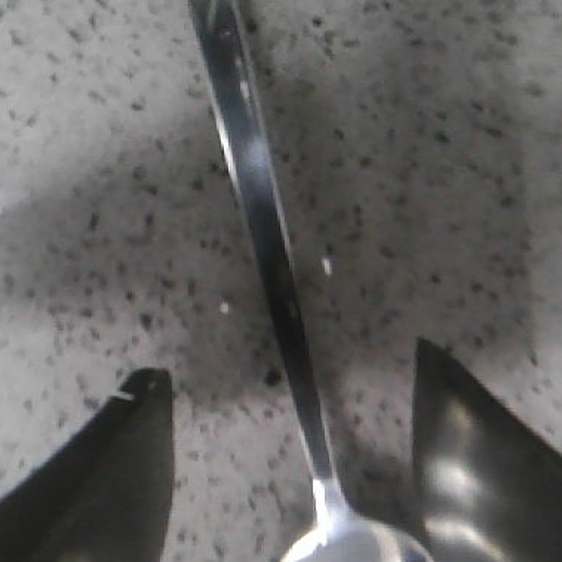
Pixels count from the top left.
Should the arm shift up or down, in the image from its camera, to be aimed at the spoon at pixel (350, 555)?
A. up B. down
B
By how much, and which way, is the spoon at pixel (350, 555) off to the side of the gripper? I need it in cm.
1.0 centimetres right
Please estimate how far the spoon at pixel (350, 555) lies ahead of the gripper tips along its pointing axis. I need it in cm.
1.6 centimetres
